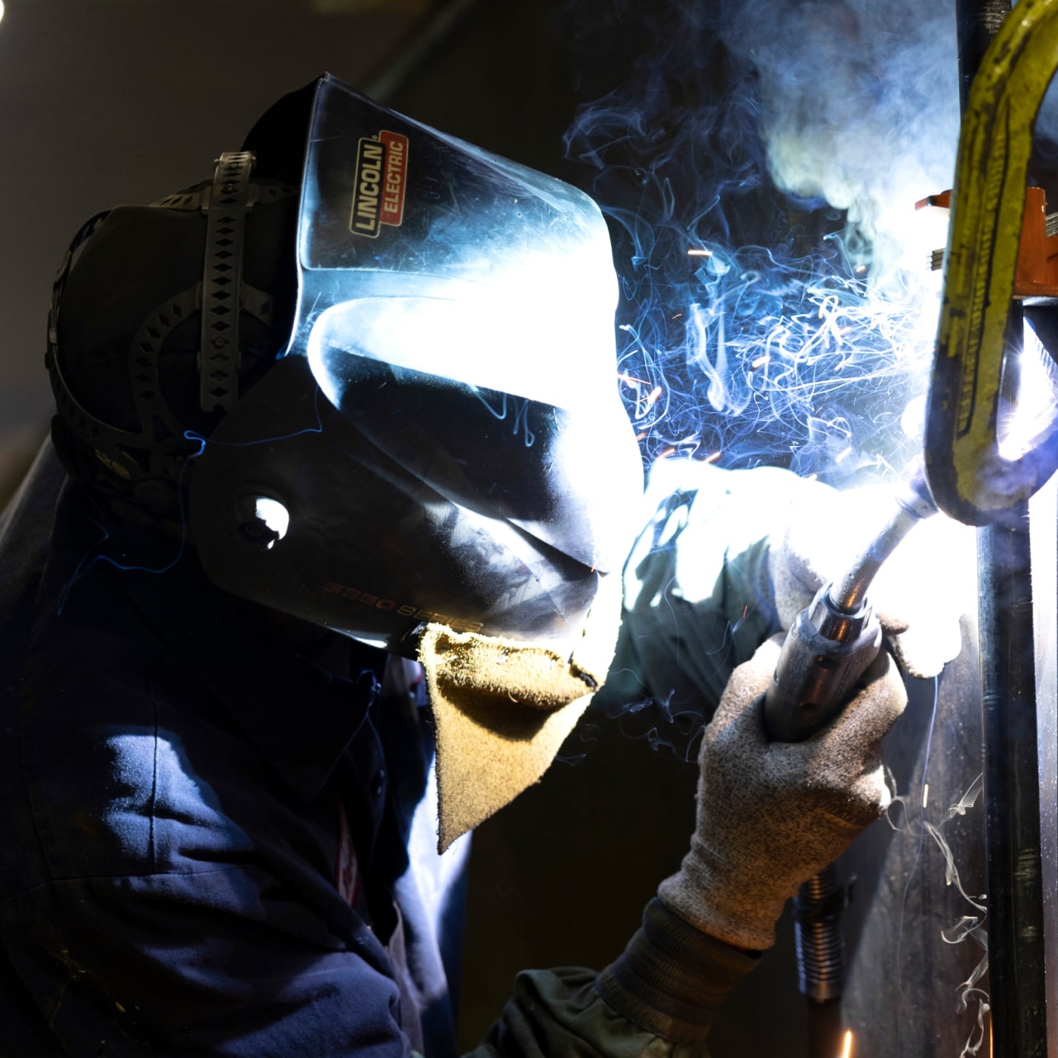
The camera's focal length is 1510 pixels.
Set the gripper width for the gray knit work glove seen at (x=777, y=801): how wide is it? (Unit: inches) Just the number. 3.7
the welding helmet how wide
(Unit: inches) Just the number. 11.0
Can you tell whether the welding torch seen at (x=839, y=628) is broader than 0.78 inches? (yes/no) yes
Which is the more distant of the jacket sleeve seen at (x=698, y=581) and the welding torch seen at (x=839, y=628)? jacket sleeve
